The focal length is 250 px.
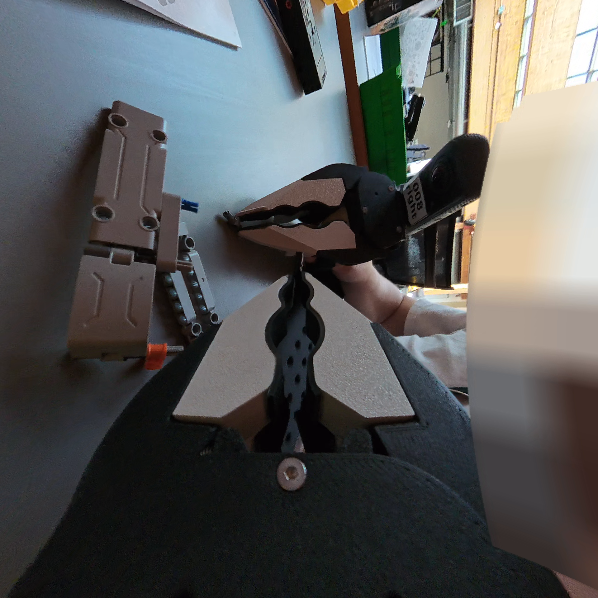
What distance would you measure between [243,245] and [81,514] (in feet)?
0.592

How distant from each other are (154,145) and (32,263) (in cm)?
7.3

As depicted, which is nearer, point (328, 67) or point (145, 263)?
point (145, 263)

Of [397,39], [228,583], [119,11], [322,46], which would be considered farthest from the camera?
[397,39]

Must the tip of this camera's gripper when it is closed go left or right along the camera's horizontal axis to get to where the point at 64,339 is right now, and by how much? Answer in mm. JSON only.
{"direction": "left", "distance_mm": 91}

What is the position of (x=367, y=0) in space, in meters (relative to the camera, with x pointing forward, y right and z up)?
(0.881, 0.242, 1.049)

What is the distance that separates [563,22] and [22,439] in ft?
24.012

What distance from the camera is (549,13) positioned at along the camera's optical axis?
13.068ft

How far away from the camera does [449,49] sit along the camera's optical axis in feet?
16.142

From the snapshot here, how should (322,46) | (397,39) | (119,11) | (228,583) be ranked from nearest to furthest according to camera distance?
(228,583)
(119,11)
(322,46)
(397,39)

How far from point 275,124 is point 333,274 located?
0.190 meters

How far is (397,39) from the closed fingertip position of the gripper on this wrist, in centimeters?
172.1

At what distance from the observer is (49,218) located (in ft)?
0.317

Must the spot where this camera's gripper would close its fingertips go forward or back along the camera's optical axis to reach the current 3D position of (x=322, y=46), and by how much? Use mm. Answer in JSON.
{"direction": "forward", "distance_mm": 297}

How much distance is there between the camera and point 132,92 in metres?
0.129

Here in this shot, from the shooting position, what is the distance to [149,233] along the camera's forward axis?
0.109m

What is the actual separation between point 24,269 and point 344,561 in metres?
0.127

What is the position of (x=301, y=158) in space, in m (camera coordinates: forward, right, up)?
(0.330, 0.003, 0.185)

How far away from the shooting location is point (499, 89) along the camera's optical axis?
15.863 feet

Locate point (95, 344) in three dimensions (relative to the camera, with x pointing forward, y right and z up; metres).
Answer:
(0.090, -0.073, -0.016)

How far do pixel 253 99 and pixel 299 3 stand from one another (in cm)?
15.6

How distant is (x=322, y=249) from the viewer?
0.695ft

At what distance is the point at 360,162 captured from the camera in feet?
2.465

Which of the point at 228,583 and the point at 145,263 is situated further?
the point at 145,263

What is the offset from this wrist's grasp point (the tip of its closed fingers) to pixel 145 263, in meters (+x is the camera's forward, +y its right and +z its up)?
(-0.043, -0.067, 0.001)

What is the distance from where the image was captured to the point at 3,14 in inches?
3.46

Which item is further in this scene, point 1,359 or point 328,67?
point 328,67
